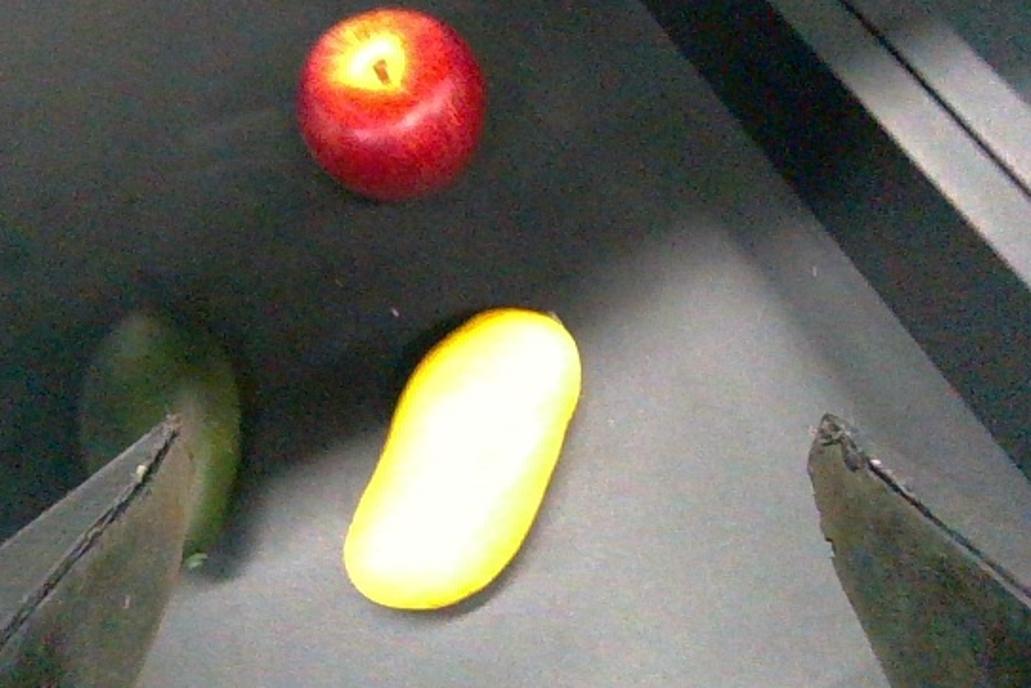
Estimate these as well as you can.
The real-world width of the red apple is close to eight centimetres.
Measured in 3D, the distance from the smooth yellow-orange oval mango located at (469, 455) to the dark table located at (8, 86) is thirty-one centimetres.
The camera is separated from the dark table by thirty-nine centimetres.
